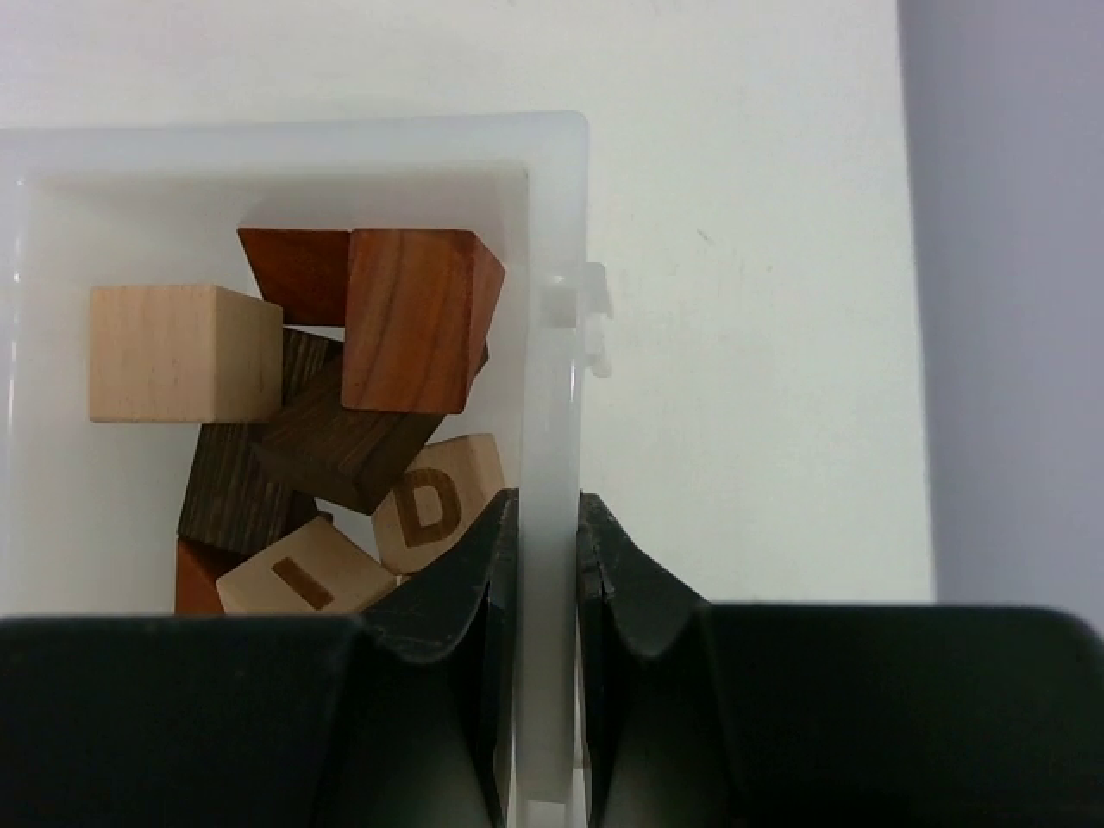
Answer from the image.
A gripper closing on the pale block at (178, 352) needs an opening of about 1 in.
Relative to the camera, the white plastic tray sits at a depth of 6 in.
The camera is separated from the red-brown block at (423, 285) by 6 in.
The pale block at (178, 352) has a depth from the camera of 6 in.
